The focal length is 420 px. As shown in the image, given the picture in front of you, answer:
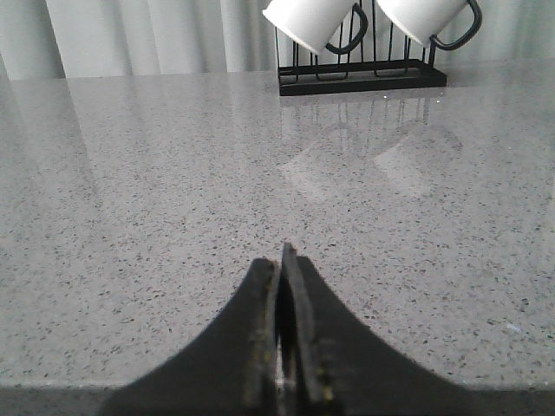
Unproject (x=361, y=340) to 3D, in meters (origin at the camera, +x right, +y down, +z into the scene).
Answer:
(0.015, 0.027, 0.075)

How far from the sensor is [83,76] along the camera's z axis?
77.8cm

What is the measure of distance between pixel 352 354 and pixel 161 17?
29.91 inches

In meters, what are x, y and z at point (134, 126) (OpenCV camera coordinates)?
(-0.168, -0.073, 0.501)

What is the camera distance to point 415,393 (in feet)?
0.199

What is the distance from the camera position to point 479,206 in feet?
0.957

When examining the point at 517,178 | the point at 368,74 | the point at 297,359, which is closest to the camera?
the point at 297,359

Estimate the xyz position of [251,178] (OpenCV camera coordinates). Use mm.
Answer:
(-23, -9, 355)

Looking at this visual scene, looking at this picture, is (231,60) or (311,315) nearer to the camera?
(311,315)

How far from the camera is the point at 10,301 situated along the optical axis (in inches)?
9.11

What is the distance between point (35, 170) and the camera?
0.398 metres

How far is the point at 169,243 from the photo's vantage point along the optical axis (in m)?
0.272

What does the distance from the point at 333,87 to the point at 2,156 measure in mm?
399

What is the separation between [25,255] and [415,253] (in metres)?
0.240

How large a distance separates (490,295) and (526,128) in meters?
0.271

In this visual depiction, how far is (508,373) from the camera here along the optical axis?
17.3 centimetres

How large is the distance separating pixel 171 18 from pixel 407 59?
0.398 metres

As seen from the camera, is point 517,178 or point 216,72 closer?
point 517,178

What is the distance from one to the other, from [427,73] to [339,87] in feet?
0.475

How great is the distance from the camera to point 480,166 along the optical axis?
1.146ft

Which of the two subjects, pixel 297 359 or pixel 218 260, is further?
pixel 218 260

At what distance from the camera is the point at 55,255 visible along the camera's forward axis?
0.881 ft

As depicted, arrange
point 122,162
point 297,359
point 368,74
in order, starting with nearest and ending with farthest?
point 297,359, point 122,162, point 368,74
